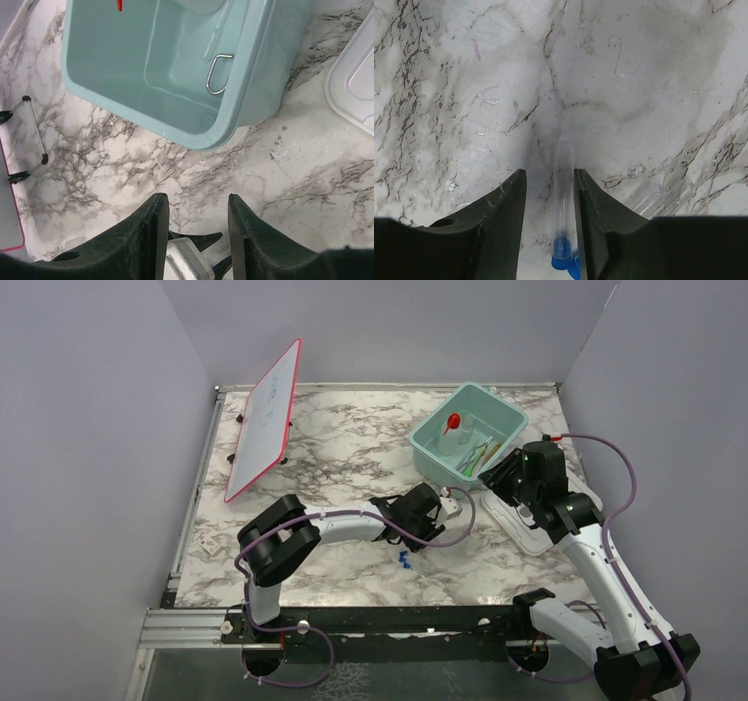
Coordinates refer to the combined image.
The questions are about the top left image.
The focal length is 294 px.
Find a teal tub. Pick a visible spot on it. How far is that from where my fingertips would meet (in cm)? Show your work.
Where the fingertips would meet: pixel (197, 200), depth ~ 14.9 cm
Teal tub: pixel (109, 61), depth ~ 33.0 cm
Ahead = object depth - fingertip depth = 33.0 - 14.9 = 18.1 cm
Right of the fingertips ~ -10.6 cm
Down from the fingertips ~ -13.4 cm
Distance = sqrt(ahead**2 + right**2 + down**2) = sqrt(18.1**2 + (-10.6)**2 + (-13.4)**2) = 24.9 cm
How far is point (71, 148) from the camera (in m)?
0.57
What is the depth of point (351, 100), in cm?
26.5
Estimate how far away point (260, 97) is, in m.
0.25
